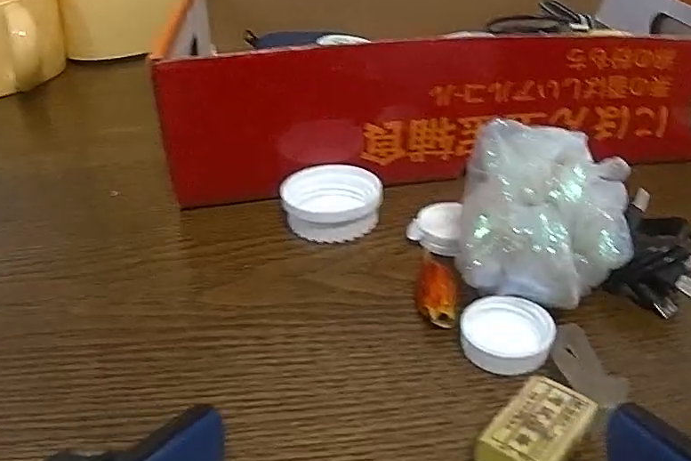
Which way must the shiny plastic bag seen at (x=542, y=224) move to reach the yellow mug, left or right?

Left.

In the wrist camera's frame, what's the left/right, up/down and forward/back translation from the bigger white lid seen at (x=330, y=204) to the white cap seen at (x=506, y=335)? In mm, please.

62 millimetres right / 45 millimetres down / 55 millimetres back.

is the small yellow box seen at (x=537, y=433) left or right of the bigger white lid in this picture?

Right.

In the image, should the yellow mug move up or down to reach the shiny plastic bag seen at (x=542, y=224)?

Down.

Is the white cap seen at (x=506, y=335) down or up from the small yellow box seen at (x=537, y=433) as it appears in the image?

Up.

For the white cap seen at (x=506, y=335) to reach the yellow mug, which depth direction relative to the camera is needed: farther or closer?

Farther.

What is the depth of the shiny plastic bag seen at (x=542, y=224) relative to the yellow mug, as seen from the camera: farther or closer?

Closer.

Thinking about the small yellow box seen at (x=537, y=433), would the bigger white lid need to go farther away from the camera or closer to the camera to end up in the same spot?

Closer.

